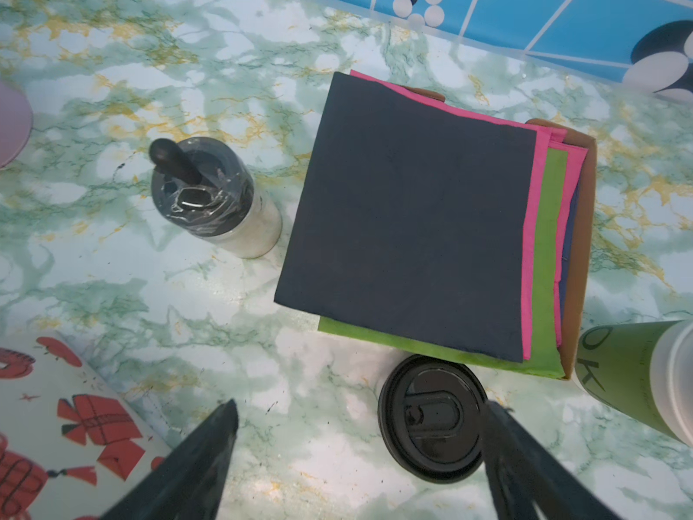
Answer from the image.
The surface at (140, 67) farther than the surface at (493, 416) by (centimetres)? Use a full sentence.
Answer:
Measured from the camera, the surface at (140, 67) sits behind the surface at (493, 416) by 25.3 centimeters.
Depth estimate for the lids at (430, 418), please. [centimetres] Use a full sentence.
Answer:
In this image, the depth of the lids at (430, 418) is roughly 22.3 centimeters.
distance from camera to the table at (143, 293) (centimetres)? Use a full sentence.
Answer:
From where the picture was taken, the table at (143, 293) is about 30.1 centimeters away.
Tell me the distance from the viewpoint to the surface at (276, 245). [centimetres] Use a full sentence.
Answer:
The depth of the surface at (276, 245) is 30.5 centimeters.
The surface at (416, 464) vs the surface at (56, 280), which is nearer the lens? Use a full sentence.
Answer:
Comparing the surface at (416, 464) with the surface at (56, 280), the nearer to the camera is the surface at (416, 464).
